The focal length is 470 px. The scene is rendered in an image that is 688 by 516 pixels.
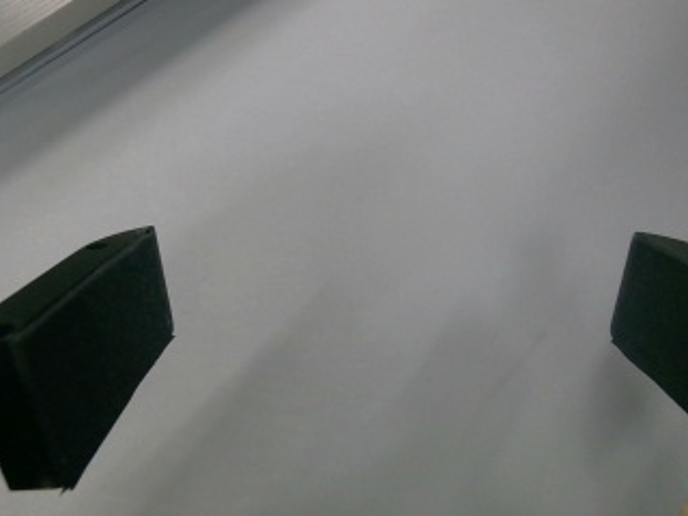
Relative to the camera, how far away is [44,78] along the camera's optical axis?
0.19 meters

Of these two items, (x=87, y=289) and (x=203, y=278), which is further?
(x=203, y=278)

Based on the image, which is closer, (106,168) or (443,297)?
(443,297)

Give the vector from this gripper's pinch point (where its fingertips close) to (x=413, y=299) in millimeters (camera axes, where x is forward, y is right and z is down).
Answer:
(17, 6, 9)

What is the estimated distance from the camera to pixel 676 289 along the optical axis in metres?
0.08

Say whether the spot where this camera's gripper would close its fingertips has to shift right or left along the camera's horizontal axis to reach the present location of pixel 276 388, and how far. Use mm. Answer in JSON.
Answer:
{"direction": "left", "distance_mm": 31}

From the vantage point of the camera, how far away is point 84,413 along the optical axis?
0.07 m

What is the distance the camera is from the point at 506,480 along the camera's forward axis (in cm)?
10.6

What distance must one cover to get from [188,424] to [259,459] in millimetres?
21

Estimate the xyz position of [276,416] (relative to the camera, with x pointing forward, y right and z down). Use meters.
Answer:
(0.118, -0.017, 0.040)

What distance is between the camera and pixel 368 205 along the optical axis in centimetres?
14.3

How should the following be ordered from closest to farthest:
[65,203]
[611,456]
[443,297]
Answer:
1. [611,456]
2. [443,297]
3. [65,203]

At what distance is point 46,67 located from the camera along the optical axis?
0.19 meters

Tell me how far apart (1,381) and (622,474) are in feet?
0.39

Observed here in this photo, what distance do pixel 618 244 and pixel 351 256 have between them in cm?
7.5

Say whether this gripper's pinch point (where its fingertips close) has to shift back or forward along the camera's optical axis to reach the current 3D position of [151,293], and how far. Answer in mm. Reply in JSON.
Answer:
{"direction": "back", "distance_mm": 28}

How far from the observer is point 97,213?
0.15 m

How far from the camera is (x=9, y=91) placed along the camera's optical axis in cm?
18.5

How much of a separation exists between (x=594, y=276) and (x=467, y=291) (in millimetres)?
35

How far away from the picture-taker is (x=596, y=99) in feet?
0.49

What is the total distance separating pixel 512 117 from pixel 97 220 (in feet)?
0.46

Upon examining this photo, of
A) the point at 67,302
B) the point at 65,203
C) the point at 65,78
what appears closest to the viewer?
the point at 67,302

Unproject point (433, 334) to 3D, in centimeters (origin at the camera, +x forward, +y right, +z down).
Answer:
(12.3, 2.4, 2.0)

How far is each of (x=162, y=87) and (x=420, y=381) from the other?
143 millimetres

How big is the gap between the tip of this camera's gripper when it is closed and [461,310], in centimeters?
2.6

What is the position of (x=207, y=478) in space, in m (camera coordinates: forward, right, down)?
(0.114, -0.033, 0.053)

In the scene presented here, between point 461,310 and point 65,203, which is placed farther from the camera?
point 65,203
